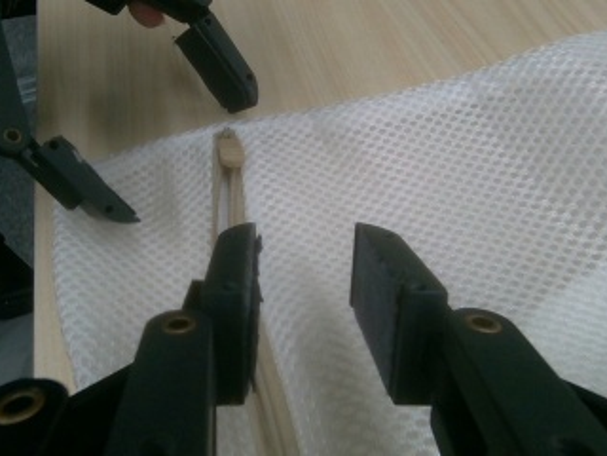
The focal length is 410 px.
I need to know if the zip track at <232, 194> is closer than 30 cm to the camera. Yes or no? Yes.
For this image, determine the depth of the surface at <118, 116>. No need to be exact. 19 cm.
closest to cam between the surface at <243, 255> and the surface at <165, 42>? The surface at <243, 255>.
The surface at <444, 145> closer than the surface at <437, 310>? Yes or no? No.
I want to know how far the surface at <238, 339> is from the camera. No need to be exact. 7 cm.
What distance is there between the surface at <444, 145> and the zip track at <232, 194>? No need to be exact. 9 cm.
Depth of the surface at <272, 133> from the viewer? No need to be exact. 18 cm.
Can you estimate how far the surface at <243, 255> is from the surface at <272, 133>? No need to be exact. 11 cm.
